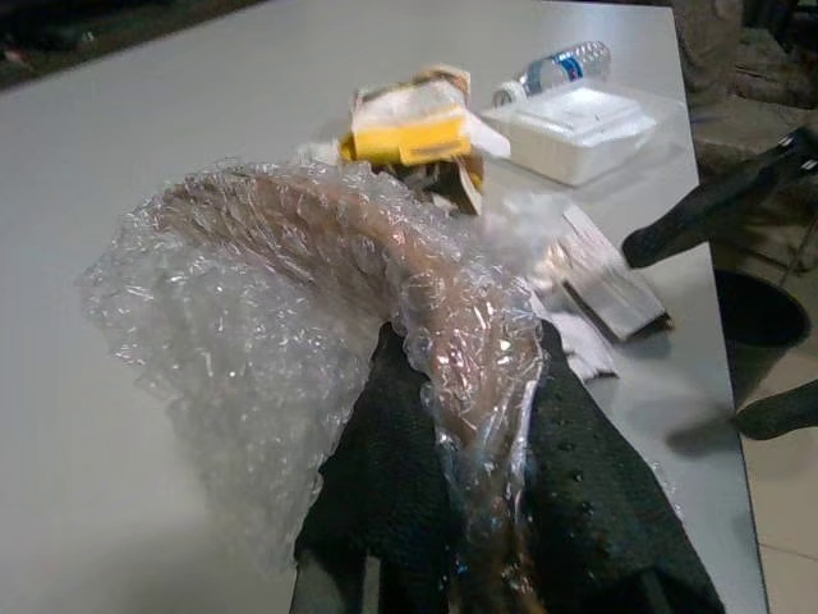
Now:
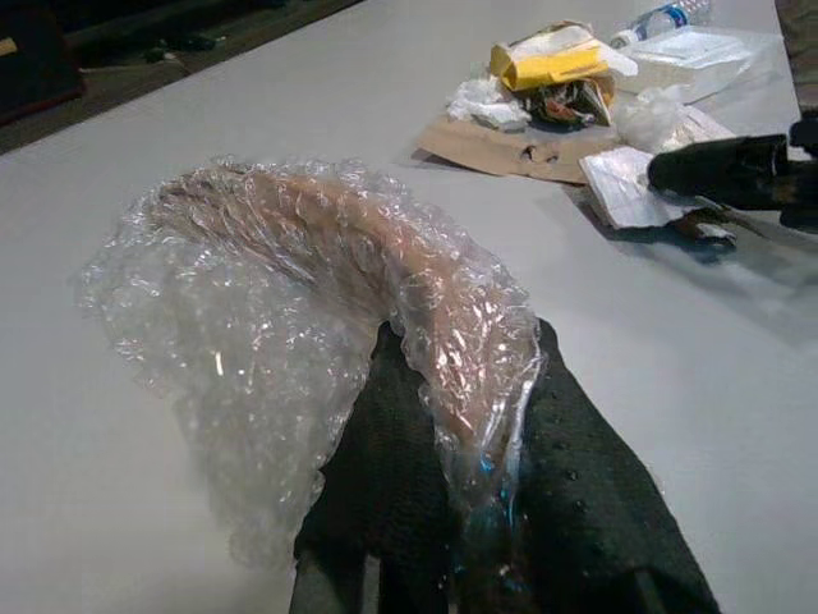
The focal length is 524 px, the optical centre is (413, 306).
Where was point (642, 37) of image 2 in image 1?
[530, 92]
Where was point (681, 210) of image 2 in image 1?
hidden
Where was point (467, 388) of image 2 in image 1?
moved
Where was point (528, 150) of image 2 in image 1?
hidden
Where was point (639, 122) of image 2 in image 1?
[500, 242]
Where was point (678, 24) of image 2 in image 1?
[571, 77]
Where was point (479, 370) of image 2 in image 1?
moved
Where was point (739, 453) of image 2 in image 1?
out of view
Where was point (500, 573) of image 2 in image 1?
on the gripper
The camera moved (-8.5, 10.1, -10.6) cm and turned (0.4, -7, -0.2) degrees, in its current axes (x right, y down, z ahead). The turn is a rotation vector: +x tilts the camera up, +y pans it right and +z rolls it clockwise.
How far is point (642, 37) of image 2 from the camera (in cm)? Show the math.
In image 1: (530, 92)
Lens distortion: small
Without the rotation = (530, 92) rotated by (-0.4, 7, 0.2) degrees = (600, 89)
Parallax in y = 89 − 37 = 52 px
Pixels from centre = 89 − 306 = -217 px
Depth = (focal length × move down − pixels from centre × move ahead) ÷ parallax = (524 × 10.1 − (-217) × (-10.6)) ÷ 52 = (5292.4 − 2300.2) ÷ 52 = 2992.2 ÷ 52 = 57.5 cm
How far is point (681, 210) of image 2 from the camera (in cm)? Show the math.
In image 1: hidden, so can't triangulate
Estimated depth ≈ 30.5 cm
